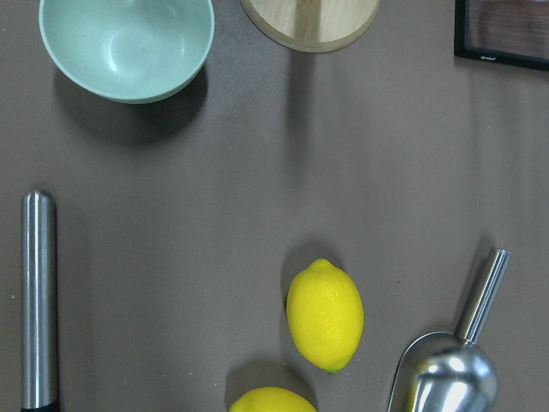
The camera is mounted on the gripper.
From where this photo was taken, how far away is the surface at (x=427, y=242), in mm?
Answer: About 397 mm.
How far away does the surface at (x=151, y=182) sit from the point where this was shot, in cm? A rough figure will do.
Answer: About 36 cm.
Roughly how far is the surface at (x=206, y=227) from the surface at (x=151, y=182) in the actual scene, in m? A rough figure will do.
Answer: About 0.06 m.
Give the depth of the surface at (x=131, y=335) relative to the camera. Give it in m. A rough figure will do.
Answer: About 0.35 m.
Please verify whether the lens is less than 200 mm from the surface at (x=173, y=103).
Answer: No.
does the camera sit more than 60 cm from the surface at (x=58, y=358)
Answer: No.
